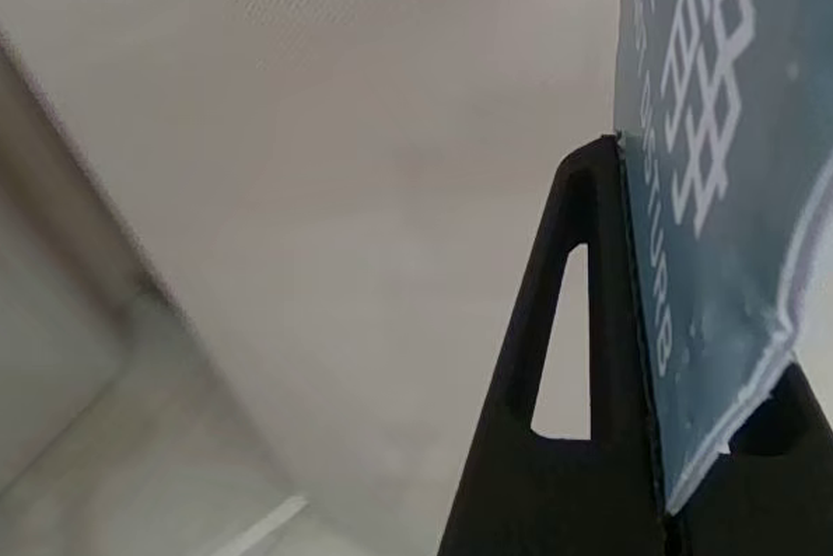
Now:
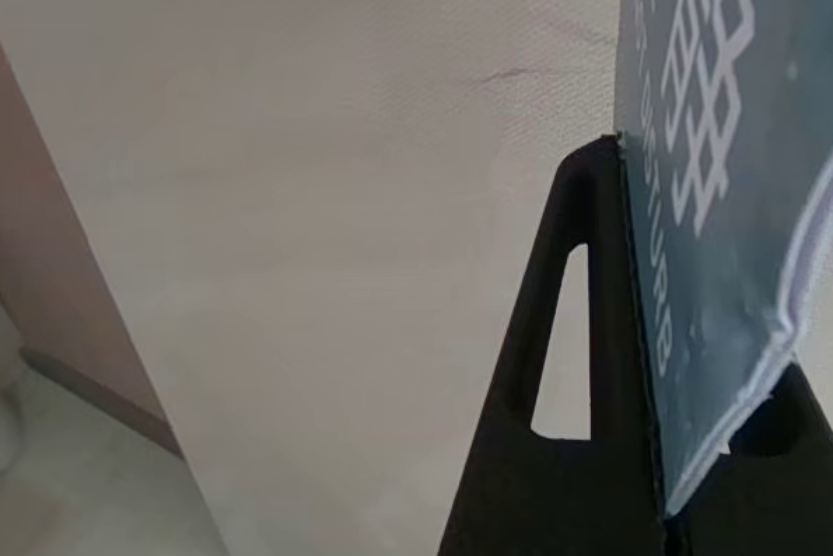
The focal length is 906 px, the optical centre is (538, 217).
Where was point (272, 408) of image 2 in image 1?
[261, 320]
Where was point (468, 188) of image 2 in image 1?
[316, 79]
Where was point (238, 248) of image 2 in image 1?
[177, 149]
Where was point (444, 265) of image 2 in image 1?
[328, 165]
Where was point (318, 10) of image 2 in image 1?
out of view
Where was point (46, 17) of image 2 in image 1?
out of view
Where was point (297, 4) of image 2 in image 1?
out of view
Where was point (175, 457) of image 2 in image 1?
hidden
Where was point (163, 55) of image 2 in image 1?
out of view
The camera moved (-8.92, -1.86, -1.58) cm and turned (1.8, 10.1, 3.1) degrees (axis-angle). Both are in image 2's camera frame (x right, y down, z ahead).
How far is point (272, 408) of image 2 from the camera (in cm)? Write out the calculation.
Same point in image 1: (261, 320)
Lens distortion: small
Without the rotation = (261, 320) rotated by (-1.8, -10.1, -3.1) degrees = (80, 378)
Disparity in x = 80 - 272 = -192 px
Pixels from centre = 80 - 538 = -458 px
Depth = (focal length × move right - pixels from centre × move ahead) / disparity = (906 × (-8.92) - (-458) × (-1.58)) / (-192) = (-8081.52 - 723.64) / (-192) = -8805.16 / (-192) = 45.9 cm
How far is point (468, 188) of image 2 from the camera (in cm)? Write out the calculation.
Same point in image 1: (316, 79)
Lens distortion: small
Without the rotation = (316, 79) rotated by (-1.8, -10.1, -3.1) degrees = (132, 118)
Disparity in x = 132 - 468 = -336 px
Pixels from centre = 132 - 538 = -406 px
Depth = (focal length × move right - pixels from centre × move ahead) / disparity = (906 × (-8.92) - (-406) × (-1.58)) / (-336) = (-8081.52 - 641.48) / (-336) = -8723 / (-336) = 26.0 cm
